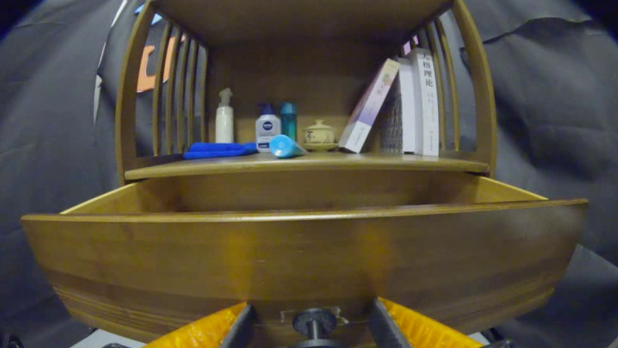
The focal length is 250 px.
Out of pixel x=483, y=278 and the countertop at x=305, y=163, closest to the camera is pixel x=483, y=278.
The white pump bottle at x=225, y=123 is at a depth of 584 mm.
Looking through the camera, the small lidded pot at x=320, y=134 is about 554 mm away.
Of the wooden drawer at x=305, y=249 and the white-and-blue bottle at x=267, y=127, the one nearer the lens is the wooden drawer.
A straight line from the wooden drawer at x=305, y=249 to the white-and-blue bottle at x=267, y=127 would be 498 mm long.
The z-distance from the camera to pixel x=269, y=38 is 575 mm.
